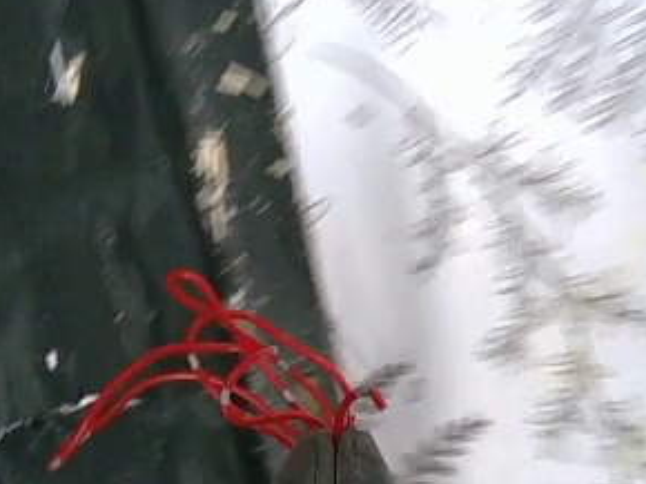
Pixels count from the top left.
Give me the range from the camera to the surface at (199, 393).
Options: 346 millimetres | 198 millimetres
198 millimetres
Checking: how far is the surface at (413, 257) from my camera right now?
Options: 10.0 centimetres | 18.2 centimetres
18.2 centimetres
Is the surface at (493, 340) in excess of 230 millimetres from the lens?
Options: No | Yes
No
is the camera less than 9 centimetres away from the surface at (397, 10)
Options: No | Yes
No
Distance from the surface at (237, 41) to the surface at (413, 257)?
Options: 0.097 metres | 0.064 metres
0.064 metres
